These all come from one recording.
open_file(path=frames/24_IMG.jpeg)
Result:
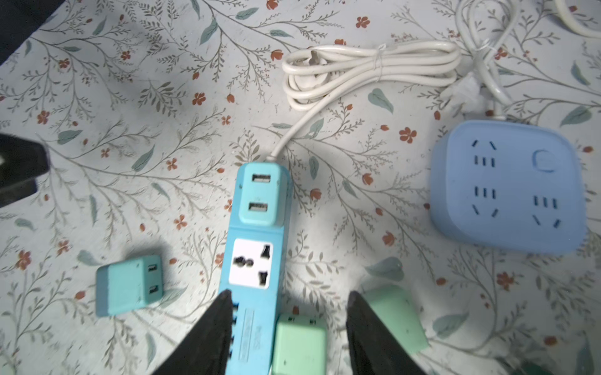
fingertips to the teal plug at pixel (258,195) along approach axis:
60 millimeters
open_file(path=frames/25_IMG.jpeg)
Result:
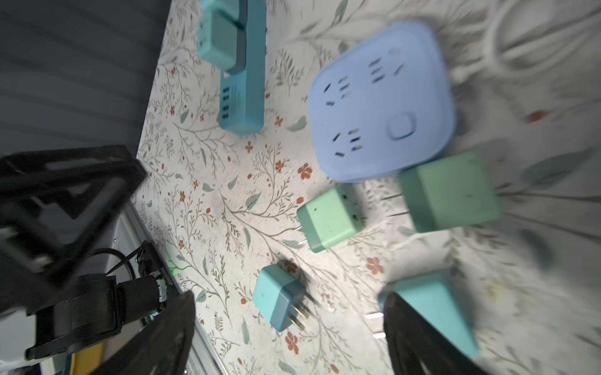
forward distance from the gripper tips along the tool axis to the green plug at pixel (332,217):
83 millimeters
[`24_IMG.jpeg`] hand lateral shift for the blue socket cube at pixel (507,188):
right: 175 millimeters
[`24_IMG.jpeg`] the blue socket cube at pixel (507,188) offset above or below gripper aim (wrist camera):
up: 8 millimeters
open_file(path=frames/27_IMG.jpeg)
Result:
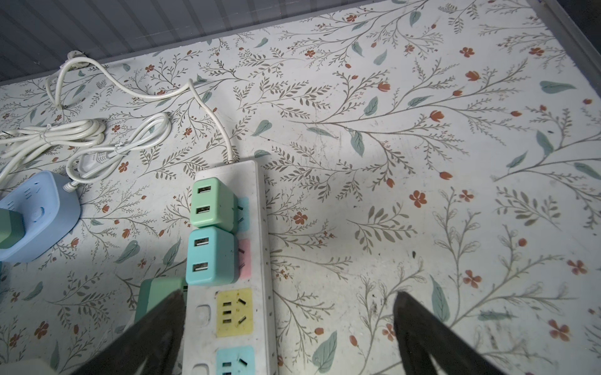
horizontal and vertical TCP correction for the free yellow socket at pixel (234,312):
left: 48 millimeters, down: 95 millimeters
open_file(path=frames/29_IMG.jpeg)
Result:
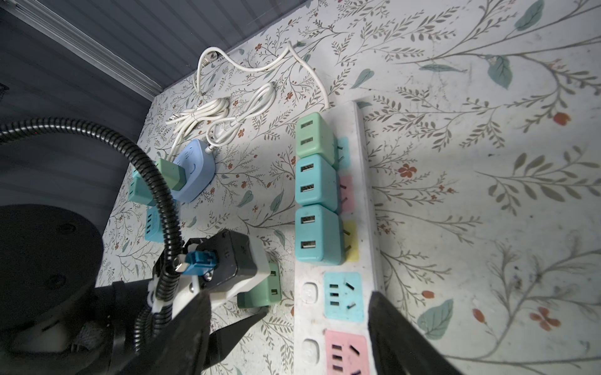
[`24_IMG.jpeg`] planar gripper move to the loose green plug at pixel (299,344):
right: 9 millimeters, down: 89 millimeters
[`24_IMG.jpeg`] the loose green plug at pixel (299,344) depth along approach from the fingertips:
30 millimeters
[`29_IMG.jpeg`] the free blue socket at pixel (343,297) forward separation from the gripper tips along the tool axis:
55 millimeters
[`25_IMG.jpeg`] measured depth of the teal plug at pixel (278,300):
203 millimeters
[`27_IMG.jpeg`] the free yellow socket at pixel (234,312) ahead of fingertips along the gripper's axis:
59 millimeters
